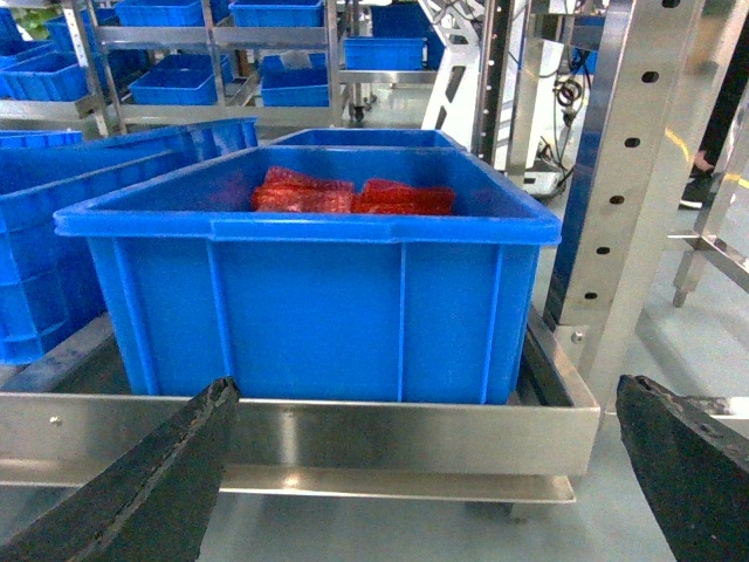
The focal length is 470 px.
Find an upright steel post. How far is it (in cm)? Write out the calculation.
Pixel: (607, 176)
Endpoints: (576, 167), (676, 202)
Size in pixels = sqrt((676 - 576)**2 + (202 - 167)**2) = 106 px
True size ~ 9.6 cm
Distance from the camera = focal length * true size / size in pixels = 470 * 9.6 / 106 = 42.6 cm
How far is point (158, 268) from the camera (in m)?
0.34
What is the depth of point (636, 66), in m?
0.36
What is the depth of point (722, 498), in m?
0.07
